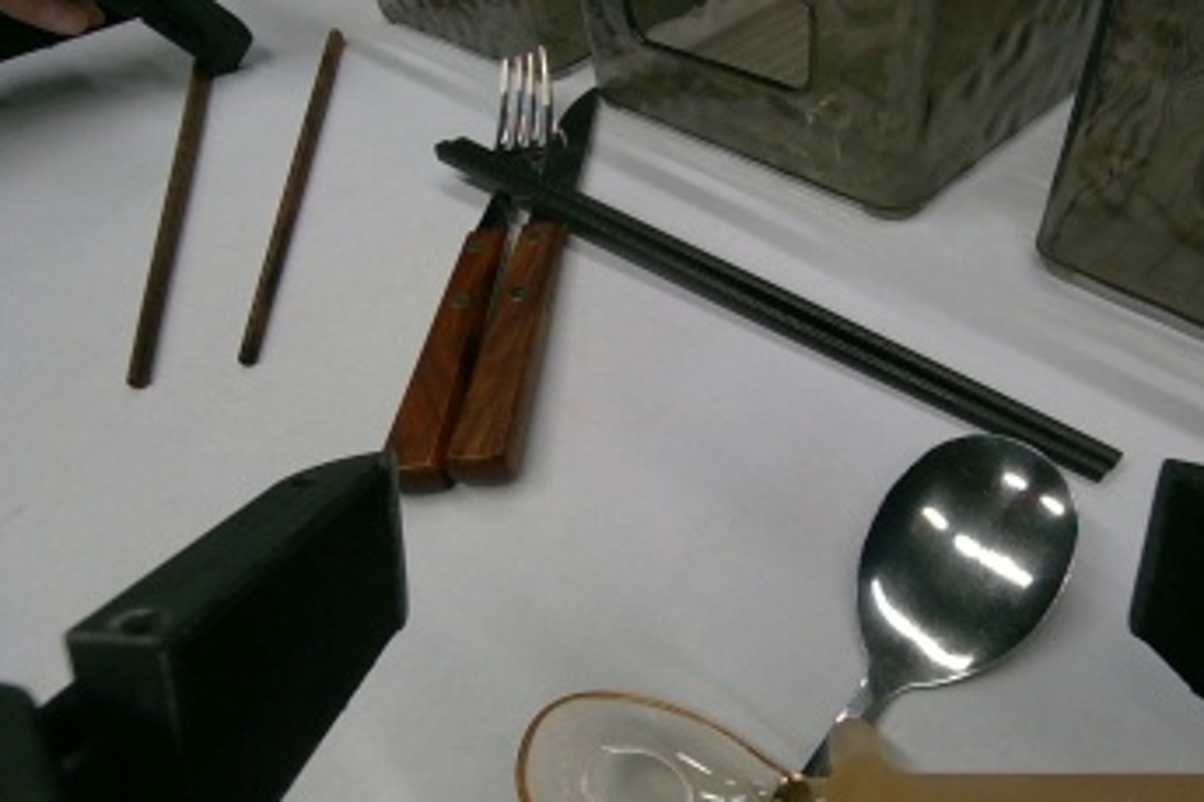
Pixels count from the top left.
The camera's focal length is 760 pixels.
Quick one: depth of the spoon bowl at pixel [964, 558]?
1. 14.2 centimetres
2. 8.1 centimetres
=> 1
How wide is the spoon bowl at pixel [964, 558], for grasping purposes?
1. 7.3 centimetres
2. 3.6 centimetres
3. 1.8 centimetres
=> 2
